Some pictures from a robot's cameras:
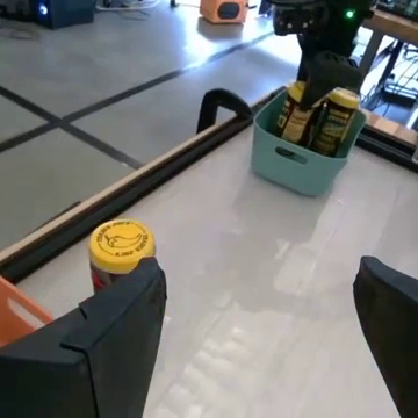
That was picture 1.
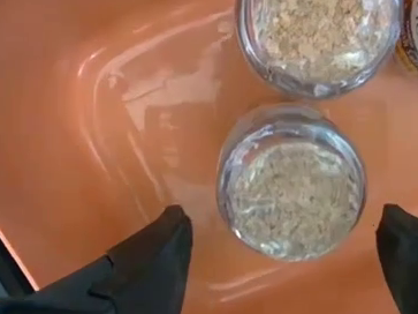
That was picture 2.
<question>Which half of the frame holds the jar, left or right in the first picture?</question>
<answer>Left</answer>
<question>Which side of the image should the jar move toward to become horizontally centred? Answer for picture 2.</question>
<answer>Left</answer>
